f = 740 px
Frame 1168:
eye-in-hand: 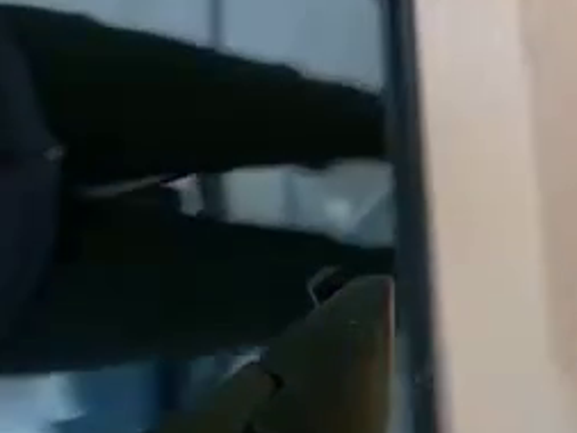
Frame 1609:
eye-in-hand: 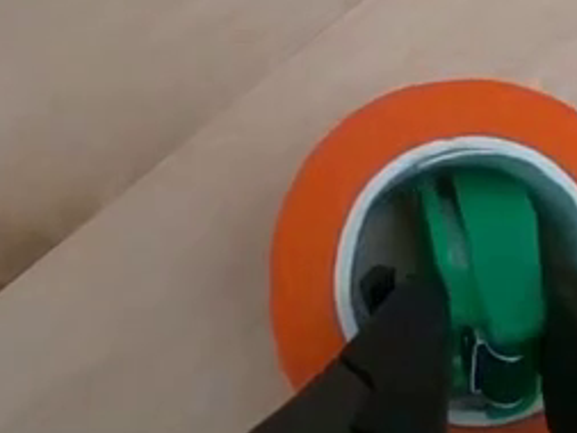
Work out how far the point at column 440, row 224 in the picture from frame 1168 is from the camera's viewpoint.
9.0 inches
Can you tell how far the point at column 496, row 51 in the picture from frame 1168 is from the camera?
8.3 inches
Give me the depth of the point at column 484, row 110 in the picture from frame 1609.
4.3 inches
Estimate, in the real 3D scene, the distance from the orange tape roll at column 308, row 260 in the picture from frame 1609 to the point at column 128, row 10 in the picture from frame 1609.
2.5 inches
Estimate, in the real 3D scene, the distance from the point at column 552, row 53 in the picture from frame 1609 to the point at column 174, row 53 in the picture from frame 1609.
2.8 inches
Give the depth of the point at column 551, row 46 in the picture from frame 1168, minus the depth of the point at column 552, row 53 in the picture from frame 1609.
2.3 inches
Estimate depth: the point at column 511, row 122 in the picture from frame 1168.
8.1 inches
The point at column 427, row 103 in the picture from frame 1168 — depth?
9.3 inches
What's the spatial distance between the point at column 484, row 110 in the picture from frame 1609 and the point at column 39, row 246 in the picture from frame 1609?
3.0 inches
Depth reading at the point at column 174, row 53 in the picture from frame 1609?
5.4 inches
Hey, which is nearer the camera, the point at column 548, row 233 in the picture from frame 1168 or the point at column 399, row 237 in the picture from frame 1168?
The point at column 548, row 233 in the picture from frame 1168
